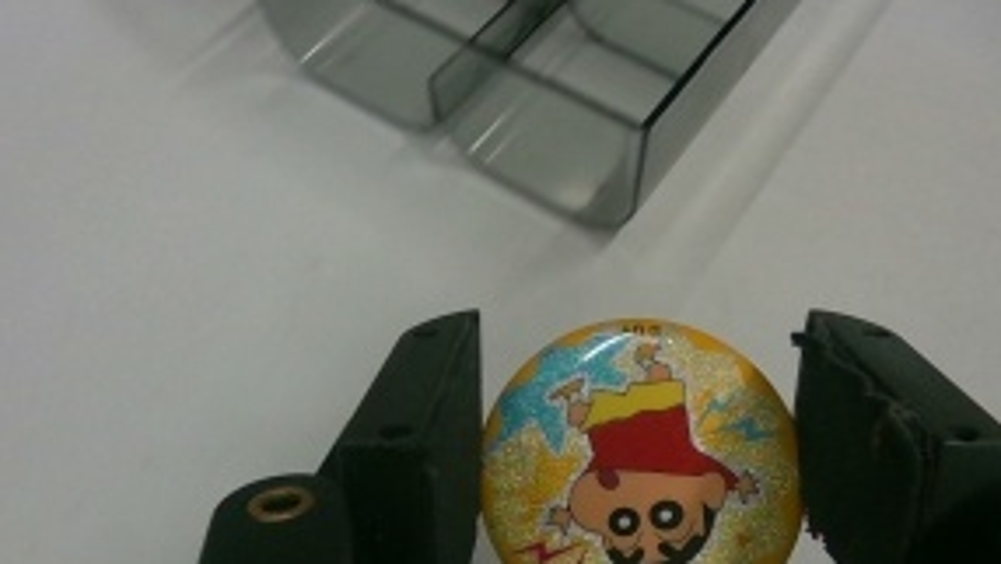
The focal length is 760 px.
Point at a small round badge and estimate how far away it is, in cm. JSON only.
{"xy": [638, 439], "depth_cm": 9.1}
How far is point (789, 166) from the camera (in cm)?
21.7
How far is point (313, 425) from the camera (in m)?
0.178
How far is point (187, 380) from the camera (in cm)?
18.3
